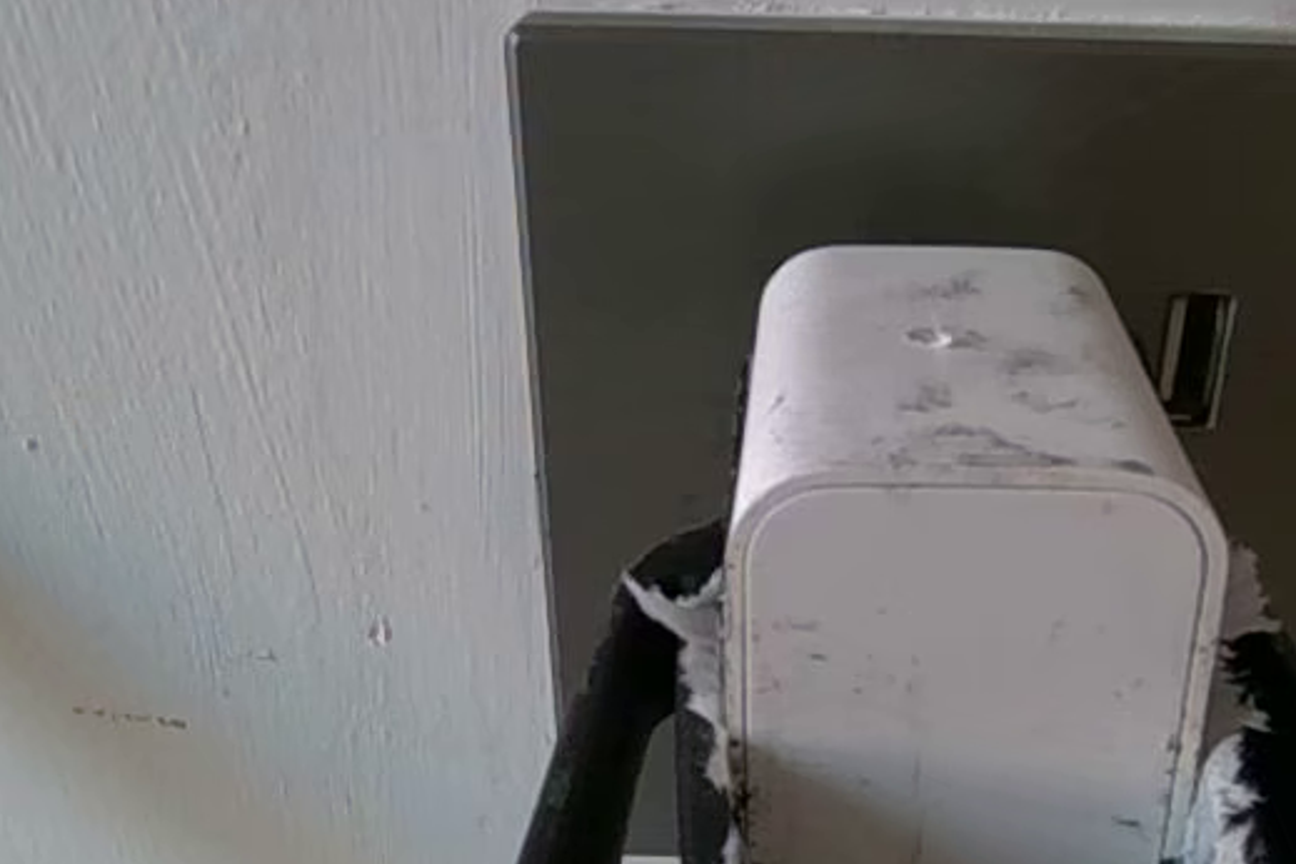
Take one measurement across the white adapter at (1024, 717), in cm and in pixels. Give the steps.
Real span ≈ 2.9 cm
Opposite edges: (724, 709), (1198, 722)
Span in the image = √((1198 - 724)² + (722 - 709)²) = 474 px
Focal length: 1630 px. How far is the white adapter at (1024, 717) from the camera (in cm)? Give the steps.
Depth = focal length × real span / span in the image = 1630 × 2.9 / 474 = 10.0 cm
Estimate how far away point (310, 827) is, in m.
0.199
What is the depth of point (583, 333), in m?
0.153
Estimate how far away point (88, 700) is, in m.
0.190
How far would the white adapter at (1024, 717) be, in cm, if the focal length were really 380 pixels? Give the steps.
Depth = focal length × real span / span in the image = 380 × 2.9 / 474 = 2.3 cm
